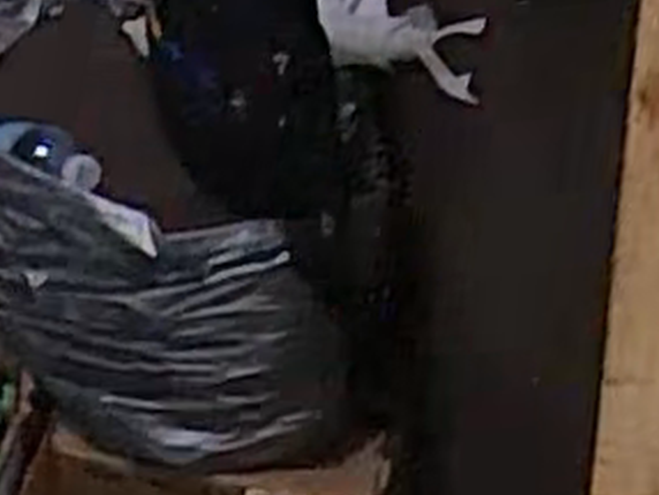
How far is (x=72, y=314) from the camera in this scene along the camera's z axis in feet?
4.38

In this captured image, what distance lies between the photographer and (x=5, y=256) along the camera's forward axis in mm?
1314

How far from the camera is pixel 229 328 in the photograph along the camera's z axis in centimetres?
131.2

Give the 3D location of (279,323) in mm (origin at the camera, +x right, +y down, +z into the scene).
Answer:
(-45, 68, 1302)

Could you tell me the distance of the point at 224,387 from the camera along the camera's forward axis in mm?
1356

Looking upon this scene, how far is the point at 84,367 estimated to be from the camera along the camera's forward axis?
53.87 inches

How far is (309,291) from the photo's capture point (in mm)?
1294

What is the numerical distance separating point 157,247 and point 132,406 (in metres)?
0.20

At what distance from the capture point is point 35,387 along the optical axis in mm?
1397

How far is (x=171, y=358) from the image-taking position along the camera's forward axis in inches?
52.87

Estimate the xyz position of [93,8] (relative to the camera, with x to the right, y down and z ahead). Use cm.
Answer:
(-24.2, -24.7, 147.6)

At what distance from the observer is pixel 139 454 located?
140.4cm

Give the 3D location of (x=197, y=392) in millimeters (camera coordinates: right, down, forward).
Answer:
(-124, 136, 1357)
